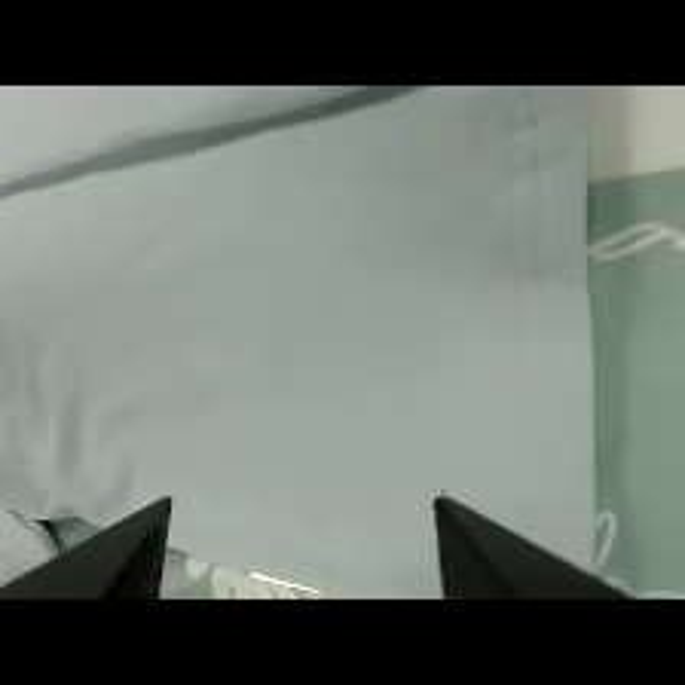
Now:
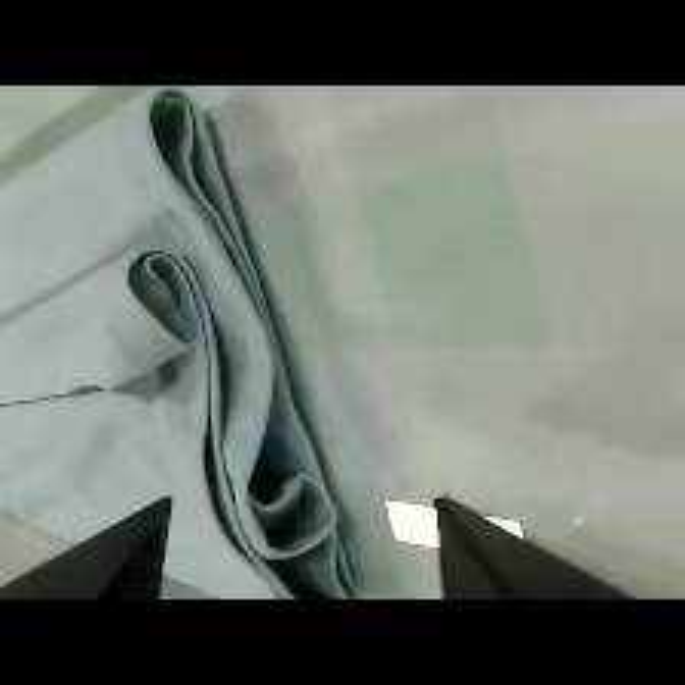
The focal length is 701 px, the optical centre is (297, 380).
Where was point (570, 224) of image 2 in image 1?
out of view
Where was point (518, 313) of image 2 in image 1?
out of view
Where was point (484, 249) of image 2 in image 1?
out of view
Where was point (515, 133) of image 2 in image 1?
out of view
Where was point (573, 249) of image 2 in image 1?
out of view
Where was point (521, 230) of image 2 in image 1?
out of view
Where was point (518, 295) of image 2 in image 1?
out of view
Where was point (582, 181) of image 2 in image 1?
out of view
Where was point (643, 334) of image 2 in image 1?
out of view
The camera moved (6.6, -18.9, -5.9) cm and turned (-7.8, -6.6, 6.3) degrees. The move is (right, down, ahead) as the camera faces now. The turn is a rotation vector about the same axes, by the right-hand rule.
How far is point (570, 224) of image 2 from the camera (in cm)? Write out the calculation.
Match in image 1: out of view, so can't triangulate
Estimated depth: about 13.9 cm
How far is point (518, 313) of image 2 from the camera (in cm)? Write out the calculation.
Match in image 1: out of view, so can't triangulate
Estimated depth: about 15.7 cm
